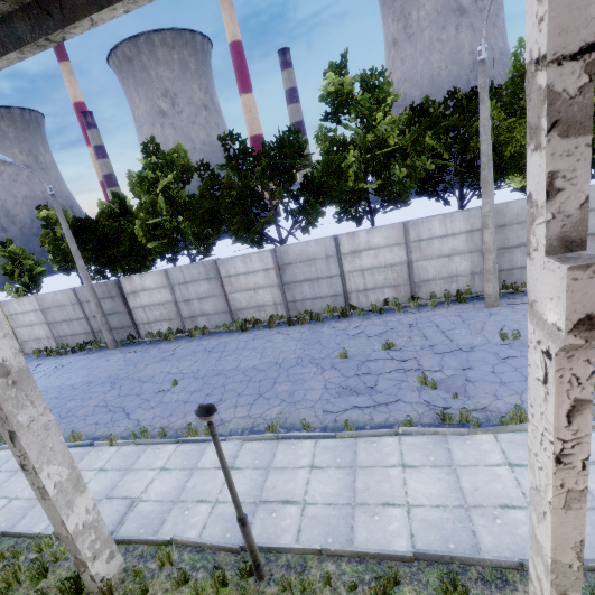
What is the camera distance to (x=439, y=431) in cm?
824

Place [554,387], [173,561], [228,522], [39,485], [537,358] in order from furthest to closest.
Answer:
1. [228,522]
2. [173,561]
3. [39,485]
4. [537,358]
5. [554,387]

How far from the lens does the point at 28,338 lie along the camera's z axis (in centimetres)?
2193

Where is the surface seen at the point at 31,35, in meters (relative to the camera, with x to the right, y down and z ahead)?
(-2.52, -2.47, 3.41)

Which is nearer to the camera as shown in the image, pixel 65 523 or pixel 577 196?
pixel 577 196

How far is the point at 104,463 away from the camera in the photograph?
9588 mm

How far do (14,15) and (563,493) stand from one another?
7.06 m

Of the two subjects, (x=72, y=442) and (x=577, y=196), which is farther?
(x=72, y=442)

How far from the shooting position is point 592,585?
4.91 m

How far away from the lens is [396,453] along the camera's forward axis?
7958 millimetres

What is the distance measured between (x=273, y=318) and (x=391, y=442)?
1067 cm

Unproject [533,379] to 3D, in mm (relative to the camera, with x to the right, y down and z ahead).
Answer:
(2428, 856, 3803)

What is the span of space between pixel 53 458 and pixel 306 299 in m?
13.5

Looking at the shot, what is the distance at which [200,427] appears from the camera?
34.2 ft

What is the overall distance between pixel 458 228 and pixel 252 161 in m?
11.5

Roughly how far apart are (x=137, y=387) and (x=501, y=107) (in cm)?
2106

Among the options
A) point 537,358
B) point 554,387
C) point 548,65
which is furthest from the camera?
point 537,358

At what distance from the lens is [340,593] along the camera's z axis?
5311 mm

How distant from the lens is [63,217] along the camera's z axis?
58.6 ft

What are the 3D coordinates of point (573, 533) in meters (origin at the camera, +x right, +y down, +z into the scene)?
(2.87, 2.48, 3.77)

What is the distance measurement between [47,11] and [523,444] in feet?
32.6

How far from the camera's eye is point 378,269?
16850 mm

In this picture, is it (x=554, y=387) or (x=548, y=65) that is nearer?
(x=548, y=65)
